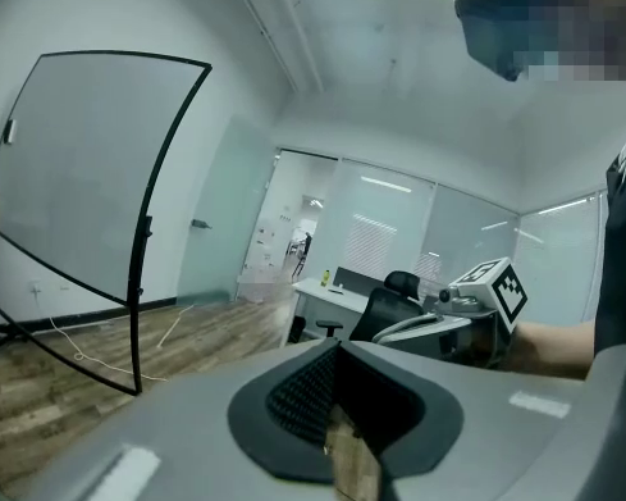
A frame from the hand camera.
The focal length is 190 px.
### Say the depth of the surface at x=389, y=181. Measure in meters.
2.23 meters

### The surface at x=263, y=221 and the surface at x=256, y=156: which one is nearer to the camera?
The surface at x=256, y=156

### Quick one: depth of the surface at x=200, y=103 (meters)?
1.63 meters

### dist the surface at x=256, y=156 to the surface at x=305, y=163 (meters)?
0.69 meters

